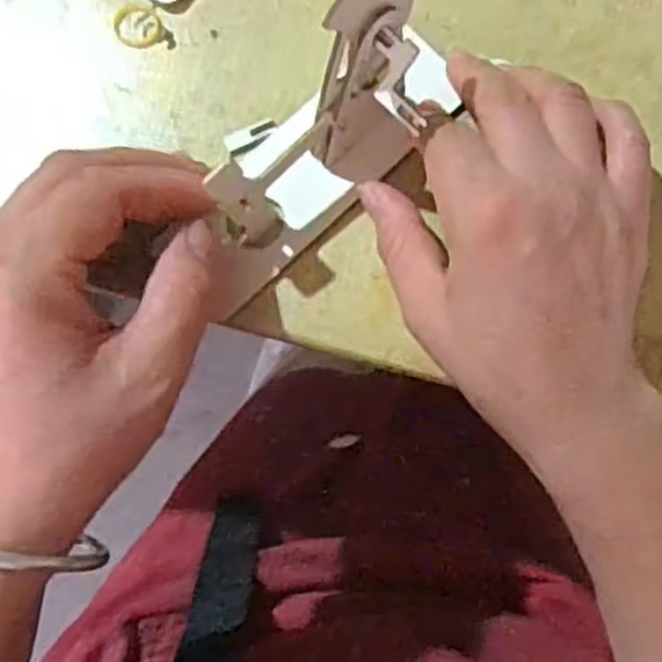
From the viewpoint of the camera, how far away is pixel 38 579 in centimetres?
31.4

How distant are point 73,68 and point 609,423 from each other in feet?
0.892

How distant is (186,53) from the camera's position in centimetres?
37.4

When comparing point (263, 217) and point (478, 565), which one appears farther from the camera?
point (478, 565)

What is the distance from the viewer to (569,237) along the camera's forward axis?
279mm

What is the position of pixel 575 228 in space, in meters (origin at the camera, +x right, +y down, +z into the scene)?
(0.088, -0.036, 0.280)

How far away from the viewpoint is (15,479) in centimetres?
28.5

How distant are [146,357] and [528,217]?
0.139 metres

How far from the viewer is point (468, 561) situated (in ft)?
1.617

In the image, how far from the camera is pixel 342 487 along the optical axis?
57.4 cm

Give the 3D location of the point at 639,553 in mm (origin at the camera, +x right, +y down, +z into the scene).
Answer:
(113, 81, 276)

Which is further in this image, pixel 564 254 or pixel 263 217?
pixel 263 217

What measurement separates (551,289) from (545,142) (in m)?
0.058

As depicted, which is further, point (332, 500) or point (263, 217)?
point (332, 500)

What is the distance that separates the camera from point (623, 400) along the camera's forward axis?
0.279 m

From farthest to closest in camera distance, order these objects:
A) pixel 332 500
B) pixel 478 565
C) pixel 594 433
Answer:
pixel 332 500, pixel 478 565, pixel 594 433

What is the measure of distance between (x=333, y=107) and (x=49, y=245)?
0.115 metres

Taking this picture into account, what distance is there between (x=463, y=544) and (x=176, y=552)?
0.184 m

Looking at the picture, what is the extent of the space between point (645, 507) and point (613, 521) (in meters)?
0.012

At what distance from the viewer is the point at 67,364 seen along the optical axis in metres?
0.281

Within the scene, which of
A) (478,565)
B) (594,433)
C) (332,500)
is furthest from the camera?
(332,500)

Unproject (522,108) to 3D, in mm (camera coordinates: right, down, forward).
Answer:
(73, -83, 301)

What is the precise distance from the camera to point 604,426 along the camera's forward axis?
0.902ft
